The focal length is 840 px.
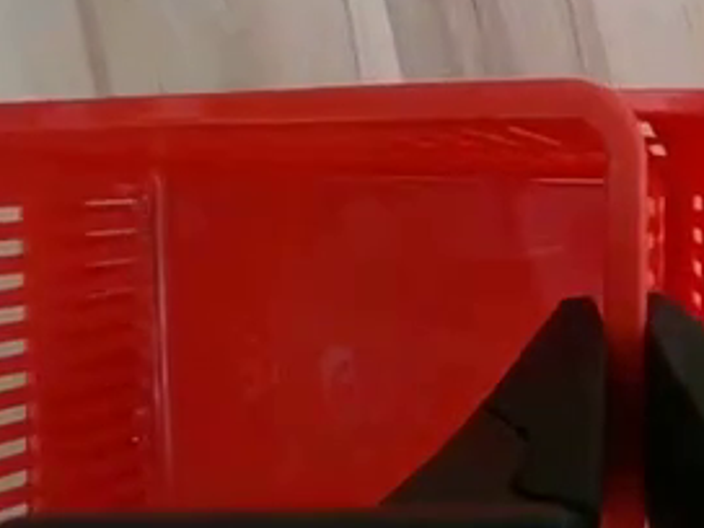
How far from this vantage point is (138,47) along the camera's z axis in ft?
0.837

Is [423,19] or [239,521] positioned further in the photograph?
[423,19]

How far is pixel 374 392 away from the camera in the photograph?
0.173 m

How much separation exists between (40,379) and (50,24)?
134 millimetres

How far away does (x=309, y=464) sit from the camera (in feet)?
0.591

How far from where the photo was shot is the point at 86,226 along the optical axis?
0.179 m

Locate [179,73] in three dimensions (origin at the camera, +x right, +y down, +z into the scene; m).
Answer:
(-0.047, -0.054, 0.250)

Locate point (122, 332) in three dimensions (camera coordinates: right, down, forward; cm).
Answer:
(-4.5, 1.3, 18.8)

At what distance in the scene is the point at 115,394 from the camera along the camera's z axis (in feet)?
0.616

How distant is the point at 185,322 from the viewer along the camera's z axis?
189mm

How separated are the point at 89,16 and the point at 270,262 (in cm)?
12.5

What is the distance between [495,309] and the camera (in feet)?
0.532

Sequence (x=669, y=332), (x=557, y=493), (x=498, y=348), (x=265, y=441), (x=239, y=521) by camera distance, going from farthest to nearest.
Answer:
(x=265, y=441) → (x=498, y=348) → (x=669, y=332) → (x=557, y=493) → (x=239, y=521)

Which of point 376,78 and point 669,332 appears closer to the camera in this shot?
point 669,332

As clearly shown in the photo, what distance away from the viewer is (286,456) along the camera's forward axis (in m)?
0.182

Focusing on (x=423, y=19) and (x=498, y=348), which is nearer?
(x=498, y=348)

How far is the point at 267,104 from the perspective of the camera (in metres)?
0.112

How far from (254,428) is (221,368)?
1.4 cm

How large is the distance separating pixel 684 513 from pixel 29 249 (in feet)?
0.442

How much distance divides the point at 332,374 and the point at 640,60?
4.04 inches

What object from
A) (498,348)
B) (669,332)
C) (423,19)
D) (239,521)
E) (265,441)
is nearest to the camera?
(239,521)

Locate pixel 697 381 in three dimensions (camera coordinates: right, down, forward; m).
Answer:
(0.032, 0.011, 0.075)

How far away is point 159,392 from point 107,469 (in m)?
0.017
